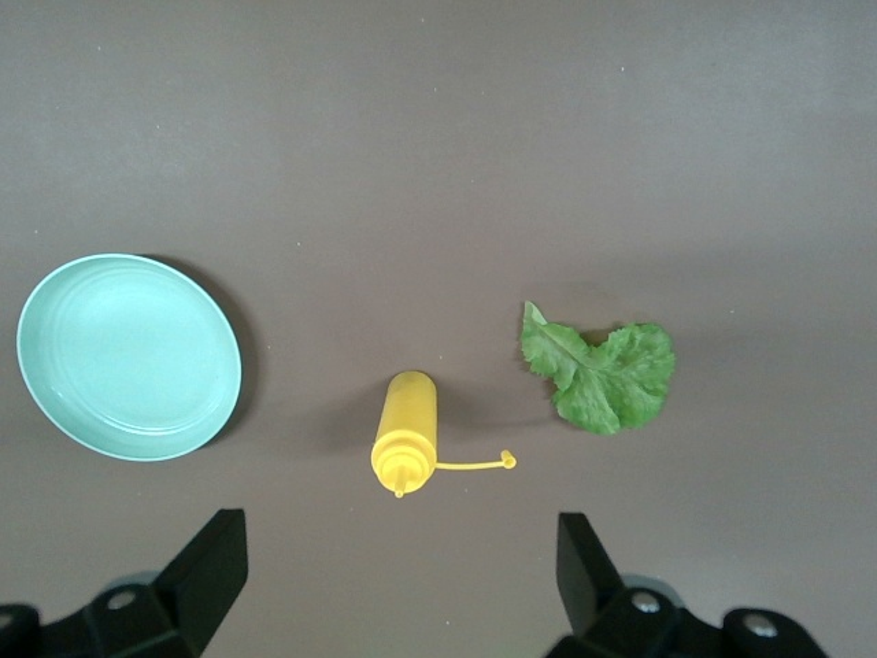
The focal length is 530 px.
Tell me the distance from the camera to the yellow squeeze bottle. [inches] -> 14.8 inches
Robot, how far forward along the gripper's axis is the green lettuce leaf from your fingertips, in inches? -> 13.5 inches
Align with the mint-green plate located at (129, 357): left or right? -> Left
How far forward of the tool tip is the mint-green plate, along the tool axis, in inches? -> 13.3 inches
